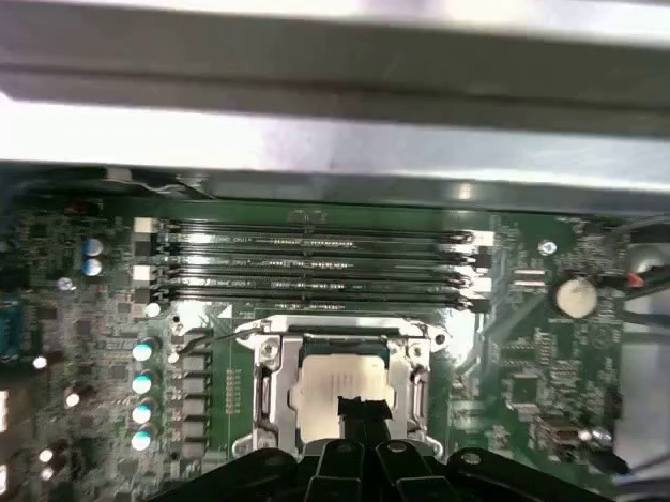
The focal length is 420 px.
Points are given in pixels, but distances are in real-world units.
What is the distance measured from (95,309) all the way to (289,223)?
0.329ft

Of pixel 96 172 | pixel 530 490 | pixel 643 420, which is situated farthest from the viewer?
pixel 643 420

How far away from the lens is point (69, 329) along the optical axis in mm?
199

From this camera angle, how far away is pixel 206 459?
20.5 cm

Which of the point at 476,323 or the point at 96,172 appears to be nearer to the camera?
the point at 96,172

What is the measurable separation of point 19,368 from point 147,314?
63 mm

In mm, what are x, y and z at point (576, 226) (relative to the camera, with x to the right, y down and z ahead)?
(122, -12, 211)

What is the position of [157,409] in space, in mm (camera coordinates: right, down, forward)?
(-85, 76, 202)

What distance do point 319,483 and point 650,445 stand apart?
0.235m

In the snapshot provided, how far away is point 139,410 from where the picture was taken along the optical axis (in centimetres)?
19.3

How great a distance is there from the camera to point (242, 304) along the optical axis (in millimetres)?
203

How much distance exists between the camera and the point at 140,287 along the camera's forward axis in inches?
7.19

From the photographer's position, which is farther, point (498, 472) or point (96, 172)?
point (96, 172)

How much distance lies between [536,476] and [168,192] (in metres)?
0.172

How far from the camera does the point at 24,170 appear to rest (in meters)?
0.136

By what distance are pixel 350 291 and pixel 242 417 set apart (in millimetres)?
81

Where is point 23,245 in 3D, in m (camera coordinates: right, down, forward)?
(-0.145, -0.002, 0.196)

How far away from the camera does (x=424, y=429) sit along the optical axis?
20.5 centimetres

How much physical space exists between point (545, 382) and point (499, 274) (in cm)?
6.1

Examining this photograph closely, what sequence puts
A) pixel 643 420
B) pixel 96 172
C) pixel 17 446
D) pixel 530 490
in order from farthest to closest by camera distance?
1. pixel 643 420
2. pixel 17 446
3. pixel 96 172
4. pixel 530 490

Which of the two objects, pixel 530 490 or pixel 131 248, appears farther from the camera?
pixel 131 248

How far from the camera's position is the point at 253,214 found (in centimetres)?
20.1

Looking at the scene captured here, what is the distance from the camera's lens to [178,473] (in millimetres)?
204
